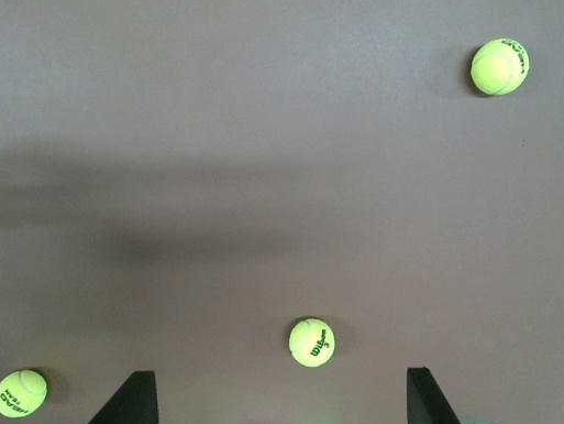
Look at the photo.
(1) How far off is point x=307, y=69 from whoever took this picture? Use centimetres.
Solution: approximately 56.5 cm
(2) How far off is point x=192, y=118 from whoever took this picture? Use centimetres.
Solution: approximately 59.2 cm
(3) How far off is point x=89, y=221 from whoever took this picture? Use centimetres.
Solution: approximately 64.0 cm
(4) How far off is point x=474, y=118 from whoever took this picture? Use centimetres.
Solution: approximately 56.5 cm
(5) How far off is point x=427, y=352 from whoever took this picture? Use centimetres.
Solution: approximately 66.0 cm
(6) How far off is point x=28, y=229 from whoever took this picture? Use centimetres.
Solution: approximately 64.9 cm
